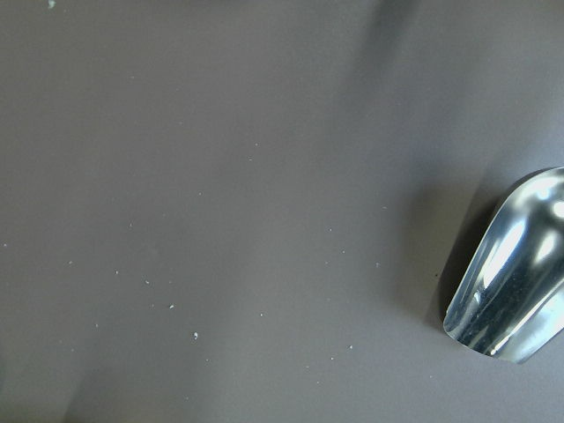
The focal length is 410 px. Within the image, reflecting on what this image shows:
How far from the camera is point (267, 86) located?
298 millimetres

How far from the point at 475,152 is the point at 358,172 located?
0.092m

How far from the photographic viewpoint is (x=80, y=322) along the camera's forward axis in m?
0.289

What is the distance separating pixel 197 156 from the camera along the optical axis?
11.58 inches

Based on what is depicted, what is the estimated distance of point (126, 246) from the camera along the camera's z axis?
29.1 cm

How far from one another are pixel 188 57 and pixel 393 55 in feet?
0.496

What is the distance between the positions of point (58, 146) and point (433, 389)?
326 millimetres

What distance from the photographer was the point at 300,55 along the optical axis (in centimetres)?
29.9

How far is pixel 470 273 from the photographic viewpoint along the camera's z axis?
28.3 centimetres

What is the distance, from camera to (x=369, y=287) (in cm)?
30.4

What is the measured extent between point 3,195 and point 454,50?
0.344m

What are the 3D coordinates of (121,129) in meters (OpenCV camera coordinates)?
(-0.115, -0.057, 0.290)

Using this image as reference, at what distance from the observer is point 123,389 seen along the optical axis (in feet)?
0.954

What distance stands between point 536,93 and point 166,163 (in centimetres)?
28.4

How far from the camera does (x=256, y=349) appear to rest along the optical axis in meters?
0.298

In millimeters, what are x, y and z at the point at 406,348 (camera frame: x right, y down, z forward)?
(93, 104, 306)

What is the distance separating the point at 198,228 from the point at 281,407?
14.5 centimetres

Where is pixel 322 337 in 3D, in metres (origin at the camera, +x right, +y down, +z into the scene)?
(0.029, 0.094, 0.301)
